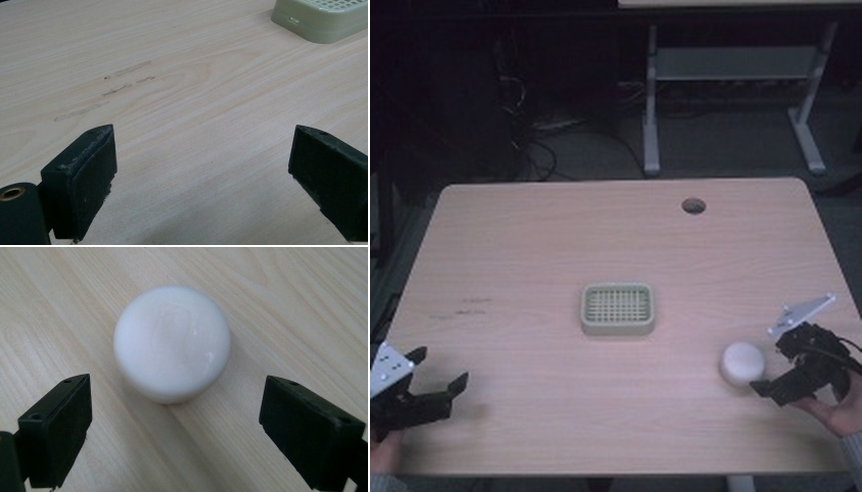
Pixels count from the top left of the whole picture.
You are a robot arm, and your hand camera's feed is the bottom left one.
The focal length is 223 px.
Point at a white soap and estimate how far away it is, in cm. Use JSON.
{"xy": [172, 342], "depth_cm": 11.8}
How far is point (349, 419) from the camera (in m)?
0.061
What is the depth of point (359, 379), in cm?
15.0
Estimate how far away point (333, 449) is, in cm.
6.2
